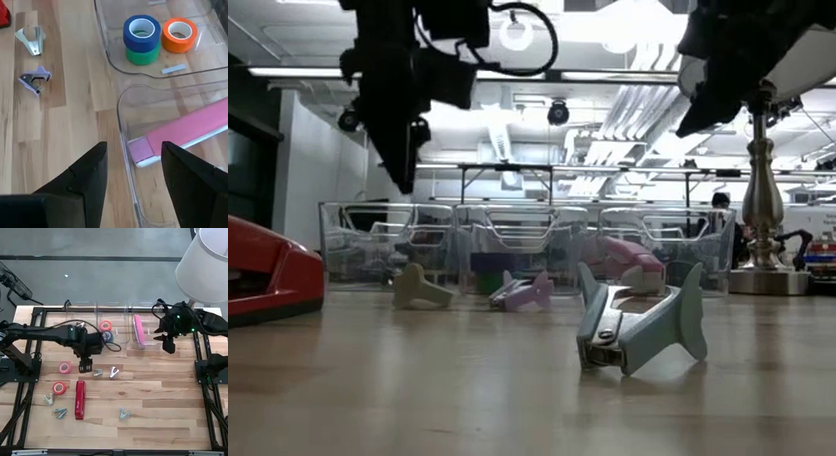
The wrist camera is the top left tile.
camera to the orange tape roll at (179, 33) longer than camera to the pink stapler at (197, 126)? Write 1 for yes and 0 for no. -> 1
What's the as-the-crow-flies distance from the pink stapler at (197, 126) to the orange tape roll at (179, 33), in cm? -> 21.6
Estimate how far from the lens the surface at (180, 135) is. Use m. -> 0.248
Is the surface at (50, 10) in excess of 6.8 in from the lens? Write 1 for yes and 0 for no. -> 1
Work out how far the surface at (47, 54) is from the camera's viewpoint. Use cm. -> 38.3
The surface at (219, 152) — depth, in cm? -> 30.4
